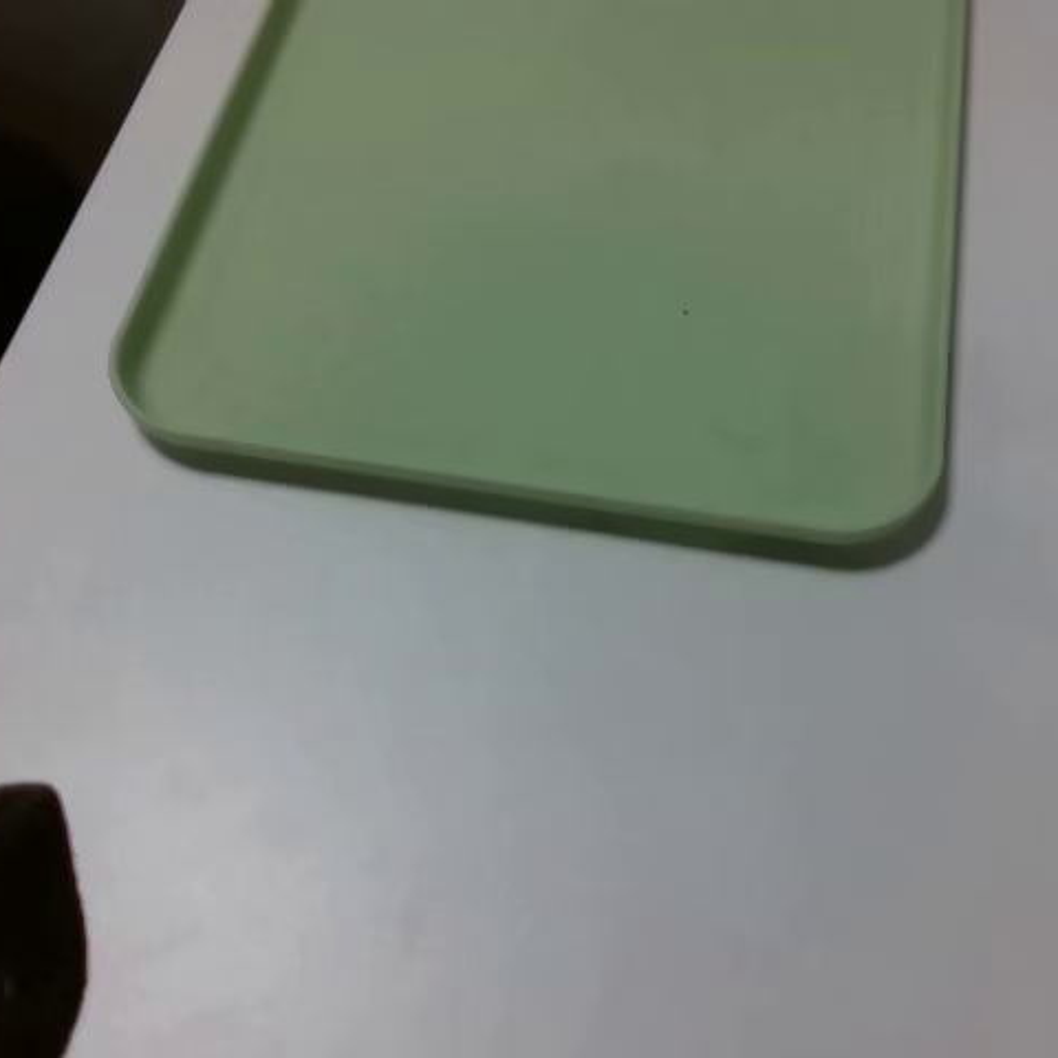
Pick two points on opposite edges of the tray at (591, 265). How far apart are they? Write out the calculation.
True size ≈ 24.1 cm
Edge pixels: (161, 247), (953, 285)
Apparent size = √((953 − 161)² + (285 − 247)²) = 793 px
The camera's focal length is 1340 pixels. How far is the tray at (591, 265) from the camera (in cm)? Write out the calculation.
Distance = focal length × true size / apparent size = 1340 × 24.1 / 793 = 40.7 cm
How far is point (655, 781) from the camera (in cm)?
33.4
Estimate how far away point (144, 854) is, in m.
0.328
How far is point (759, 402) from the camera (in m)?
0.386
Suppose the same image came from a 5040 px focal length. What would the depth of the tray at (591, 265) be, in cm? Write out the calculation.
Distance = focal length × true size / apparent size = 5040 × 24.1 / 793 = 153.2 cm
